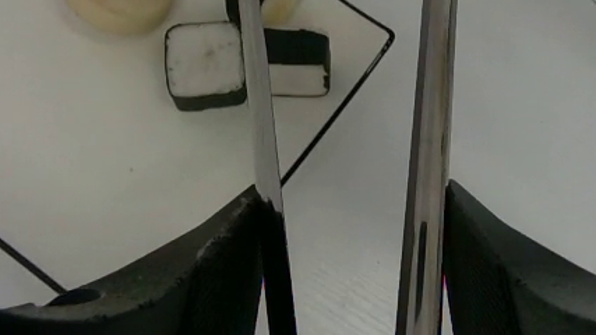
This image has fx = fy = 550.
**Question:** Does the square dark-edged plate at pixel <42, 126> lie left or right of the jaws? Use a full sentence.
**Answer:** In this image, the square dark-edged plate at pixel <42, 126> sits on the gripper's left.

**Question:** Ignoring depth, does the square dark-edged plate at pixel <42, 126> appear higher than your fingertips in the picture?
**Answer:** Yes.

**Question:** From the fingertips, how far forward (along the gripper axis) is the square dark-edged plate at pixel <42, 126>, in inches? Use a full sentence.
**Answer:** Measured along the approach axis, the fingertips are short of the square dark-edged plate at pixel <42, 126> by 3.9 inches.

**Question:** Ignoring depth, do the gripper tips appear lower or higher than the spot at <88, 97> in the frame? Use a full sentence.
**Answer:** The gripper tips are lower in the frame.

